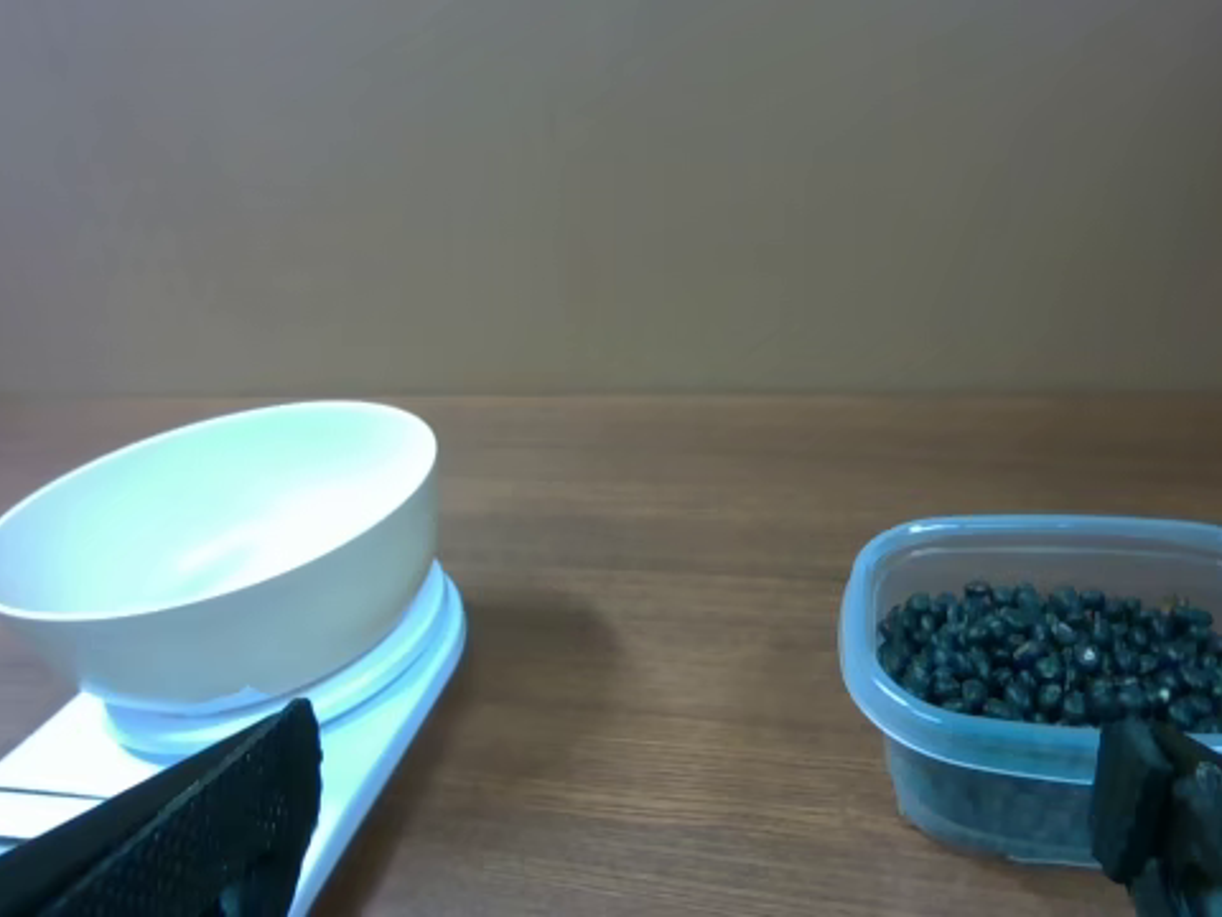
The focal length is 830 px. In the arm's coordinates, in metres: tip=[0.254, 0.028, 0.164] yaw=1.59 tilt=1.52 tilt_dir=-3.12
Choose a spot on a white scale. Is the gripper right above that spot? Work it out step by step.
White scale: pixel (103, 747)
Spot straight below the gripper: below the picture
Error right in the picture: about -0.251 m
Error up in the picture: about 0.158 m
Picture right, in the arm's axes = (cos(yaw), sin(yaw)) = (cos(1.59), sin(1.59)) = (-0.019, 1.000)
Picture up, in the arm's axes = (-sin(yaw), cos(yaw)) = (-1.000, -0.019)
Move = error right * picture right + error up * picture up = -0.251 * (-0.019, 1.000) + 0.158 * (-1.000, -0.019) = (-0.153, -0.254) m
Target = tip + move = (0.254, 0.028) + (-0.153, -0.254) = (0.101, -0.226) m
Distance to move = sqrt((-0.153)^2 + (-0.254)^2) = 0.297 m
Lined up (within 0.02 m)? 0.297 >= 0.02, so no
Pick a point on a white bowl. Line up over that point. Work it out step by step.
White bowl: pixel (159, 615)
Spot straight below the gripper: below the picture
Error right in the picture: about -0.183 m
Error up in the picture: about 0.136 m
Picture right, in the arm's axes = (cos(yaw), sin(yaw)) = (cos(1.59), sin(1.59)) = (-0.019, 1.000)
Picture up, in the arm's axes = (-sin(yaw), cos(yaw)) = (-1.000, -0.019)
Move = error right * picture right + error up * picture up = -0.183 * (-0.019, 1.000) + 0.136 * (-1.000, -0.019) = (-0.133, -0.186) m
Target = tip + move = (0.254, 0.028) + (-0.133, -0.186) = (0.121, -0.158) m
Distance to move = sqrt((-0.133)^2 + (-0.186)^2) = 0.229 m
Lined up before moving (within 0.02 m)? 0.229 >= 0.02, so no
